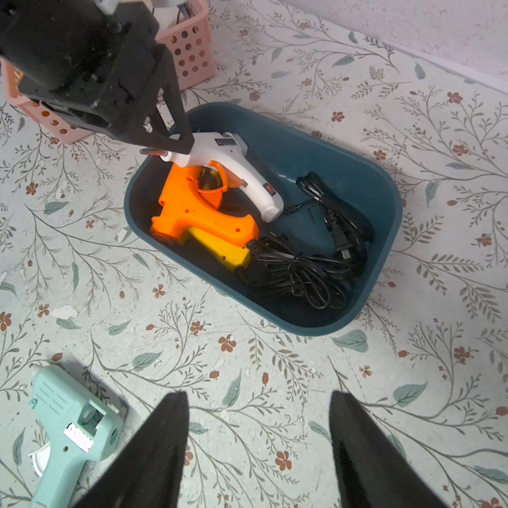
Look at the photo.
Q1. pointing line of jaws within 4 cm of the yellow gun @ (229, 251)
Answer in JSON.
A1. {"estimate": false}

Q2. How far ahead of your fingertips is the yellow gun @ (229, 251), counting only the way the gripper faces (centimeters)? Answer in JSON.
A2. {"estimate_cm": 20.2}

